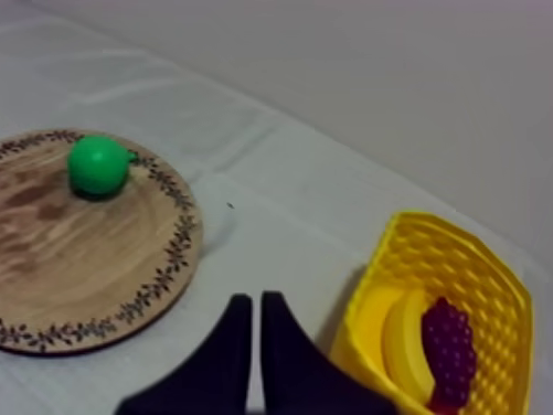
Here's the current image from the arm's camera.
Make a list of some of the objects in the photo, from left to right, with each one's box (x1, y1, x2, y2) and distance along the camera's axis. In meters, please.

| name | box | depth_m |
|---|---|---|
| green lime | [67, 136, 132, 195] | 0.414 |
| yellow plastic basket | [330, 212, 533, 415] | 0.434 |
| yellow banana | [382, 289, 435, 404] | 0.372 |
| purple grape bunch | [422, 297, 477, 408] | 0.387 |

